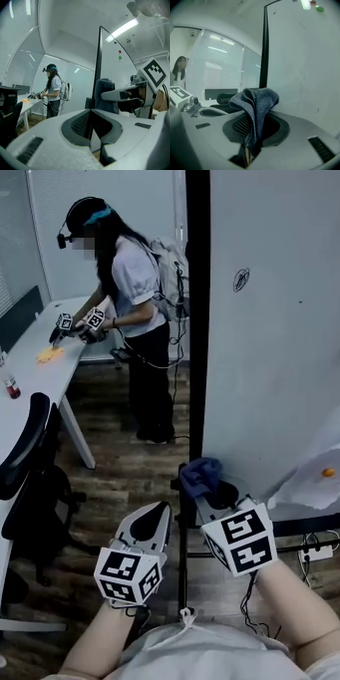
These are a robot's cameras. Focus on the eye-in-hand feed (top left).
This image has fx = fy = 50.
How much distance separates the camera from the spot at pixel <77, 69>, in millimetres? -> Approx. 2200 mm.
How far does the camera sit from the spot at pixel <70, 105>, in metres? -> Approx. 1.910 m.
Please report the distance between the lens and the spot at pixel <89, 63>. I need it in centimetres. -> Approx. 246.3 cm.
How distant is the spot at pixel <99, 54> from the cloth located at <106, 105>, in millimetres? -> Approx. 216 mm.
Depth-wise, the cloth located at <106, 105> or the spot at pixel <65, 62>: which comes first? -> The cloth located at <106, 105>.
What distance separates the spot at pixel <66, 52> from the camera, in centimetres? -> Approx. 196.6 cm.
